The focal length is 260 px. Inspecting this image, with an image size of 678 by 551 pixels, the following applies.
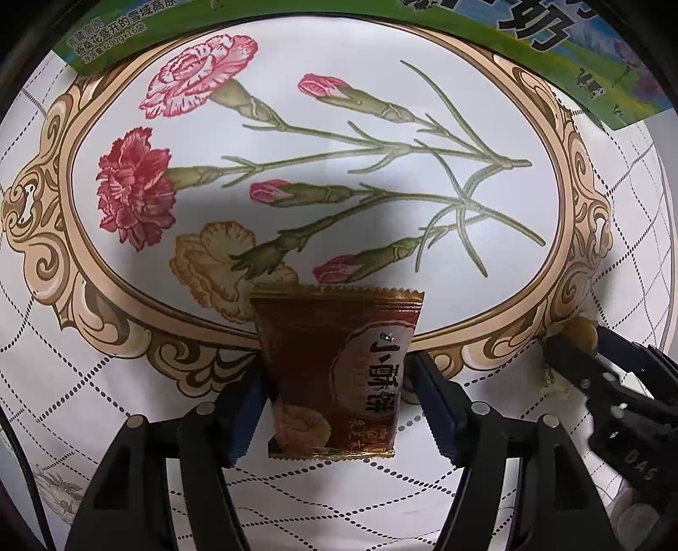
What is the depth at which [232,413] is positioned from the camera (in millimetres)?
71

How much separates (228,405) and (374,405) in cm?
5.7

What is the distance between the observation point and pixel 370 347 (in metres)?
0.091

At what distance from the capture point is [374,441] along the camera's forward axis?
0.344 feet

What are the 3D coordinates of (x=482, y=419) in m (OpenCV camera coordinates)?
(0.043, 0.038, 0.065)

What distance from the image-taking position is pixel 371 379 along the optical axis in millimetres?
96

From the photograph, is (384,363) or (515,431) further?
(384,363)

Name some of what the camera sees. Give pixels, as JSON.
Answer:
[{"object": "tablecloth", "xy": [322, 127]}, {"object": "carnation medallion", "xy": [564, 237]}]

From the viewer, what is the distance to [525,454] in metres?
0.053

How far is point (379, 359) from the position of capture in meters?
0.093

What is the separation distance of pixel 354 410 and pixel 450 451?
4.6 centimetres

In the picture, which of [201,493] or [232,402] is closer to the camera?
[201,493]

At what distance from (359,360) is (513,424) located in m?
0.059

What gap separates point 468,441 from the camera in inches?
2.43

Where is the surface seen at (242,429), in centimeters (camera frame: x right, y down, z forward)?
(-3.1, 4.3, 7.3)

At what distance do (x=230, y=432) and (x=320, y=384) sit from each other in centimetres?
4.0

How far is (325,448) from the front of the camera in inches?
4.19
